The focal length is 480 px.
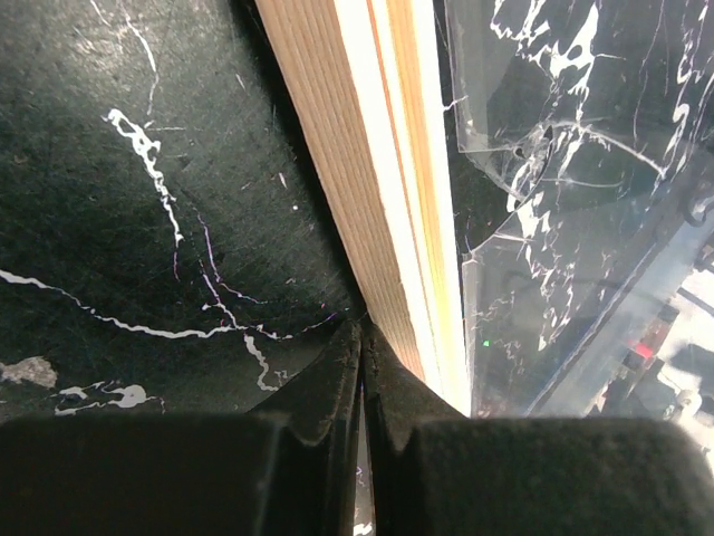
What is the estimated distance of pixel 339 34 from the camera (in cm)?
7.7

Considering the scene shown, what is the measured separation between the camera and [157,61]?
2.94 inches

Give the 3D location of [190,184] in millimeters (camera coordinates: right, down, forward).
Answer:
(-30, -15, 89)

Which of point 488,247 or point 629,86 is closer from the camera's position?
point 488,247

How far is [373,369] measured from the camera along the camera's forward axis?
0.102 meters

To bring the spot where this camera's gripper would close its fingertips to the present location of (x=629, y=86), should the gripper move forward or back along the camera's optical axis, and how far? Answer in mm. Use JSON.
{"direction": "forward", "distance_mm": 62}

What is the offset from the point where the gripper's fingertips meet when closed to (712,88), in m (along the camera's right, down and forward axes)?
(0.236, -0.139, 0.164)

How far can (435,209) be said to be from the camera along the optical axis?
118mm

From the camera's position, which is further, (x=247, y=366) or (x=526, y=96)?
(x=526, y=96)

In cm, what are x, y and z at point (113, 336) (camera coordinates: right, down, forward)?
(-4.7, 1.3, 9.3)

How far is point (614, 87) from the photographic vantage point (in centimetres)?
20.0

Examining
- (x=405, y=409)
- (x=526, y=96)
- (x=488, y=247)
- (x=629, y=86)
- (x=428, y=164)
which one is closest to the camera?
(x=405, y=409)

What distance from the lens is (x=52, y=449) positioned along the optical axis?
3.2 cm

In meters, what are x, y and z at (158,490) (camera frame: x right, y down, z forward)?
(-0.012, 0.014, 0.030)

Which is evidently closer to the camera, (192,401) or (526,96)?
(192,401)

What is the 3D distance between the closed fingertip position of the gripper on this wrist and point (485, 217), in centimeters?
6.6

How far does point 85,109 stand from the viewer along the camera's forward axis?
0.233 ft

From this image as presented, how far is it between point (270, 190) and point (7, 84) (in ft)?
0.157

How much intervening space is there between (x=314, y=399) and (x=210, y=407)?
5.0cm

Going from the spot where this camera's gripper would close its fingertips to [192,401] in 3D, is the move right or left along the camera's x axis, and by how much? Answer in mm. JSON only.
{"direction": "left", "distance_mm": 41}

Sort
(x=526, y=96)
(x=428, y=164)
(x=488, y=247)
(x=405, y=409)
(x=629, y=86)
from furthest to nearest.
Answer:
(x=629, y=86), (x=488, y=247), (x=526, y=96), (x=428, y=164), (x=405, y=409)

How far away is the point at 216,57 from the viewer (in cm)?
8.0

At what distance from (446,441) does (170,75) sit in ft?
0.233

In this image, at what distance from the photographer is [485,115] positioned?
0.470ft

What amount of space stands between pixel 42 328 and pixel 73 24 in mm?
49

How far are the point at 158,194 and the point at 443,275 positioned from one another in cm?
8.1

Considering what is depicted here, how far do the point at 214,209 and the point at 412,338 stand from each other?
0.245 ft
